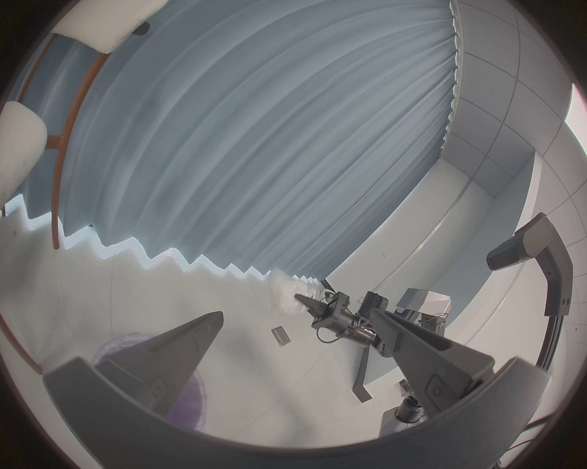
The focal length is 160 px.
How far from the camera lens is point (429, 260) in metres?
1.66

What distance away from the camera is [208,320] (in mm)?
75

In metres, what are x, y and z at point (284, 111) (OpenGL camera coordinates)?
(-0.037, 0.499, -0.534)

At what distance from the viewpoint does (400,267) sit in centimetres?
184.4

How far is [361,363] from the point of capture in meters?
1.21

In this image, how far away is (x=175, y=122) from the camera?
1.121 ft

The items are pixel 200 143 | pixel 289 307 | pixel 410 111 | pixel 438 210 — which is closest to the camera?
pixel 289 307

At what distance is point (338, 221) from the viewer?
129.8 centimetres

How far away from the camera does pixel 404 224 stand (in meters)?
1.93

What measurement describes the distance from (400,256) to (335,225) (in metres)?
1.28

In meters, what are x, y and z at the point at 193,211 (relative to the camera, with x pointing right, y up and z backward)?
(-0.454, 0.111, -0.643)

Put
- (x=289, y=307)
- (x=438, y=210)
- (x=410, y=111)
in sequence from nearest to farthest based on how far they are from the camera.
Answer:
(x=289, y=307) < (x=410, y=111) < (x=438, y=210)

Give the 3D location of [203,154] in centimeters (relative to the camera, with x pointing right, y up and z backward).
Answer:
(-30.6, 27.8, -45.8)

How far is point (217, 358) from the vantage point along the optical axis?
1.633 ft

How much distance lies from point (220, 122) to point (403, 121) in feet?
3.81

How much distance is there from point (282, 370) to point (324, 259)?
1.27 metres

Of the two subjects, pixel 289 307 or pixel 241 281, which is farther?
pixel 241 281

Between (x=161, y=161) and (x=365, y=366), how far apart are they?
6.301 feet

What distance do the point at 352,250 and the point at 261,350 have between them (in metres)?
1.79

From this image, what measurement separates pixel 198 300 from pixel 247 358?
349mm

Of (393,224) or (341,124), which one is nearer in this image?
(341,124)

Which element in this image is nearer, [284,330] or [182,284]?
[182,284]

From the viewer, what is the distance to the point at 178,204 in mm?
496
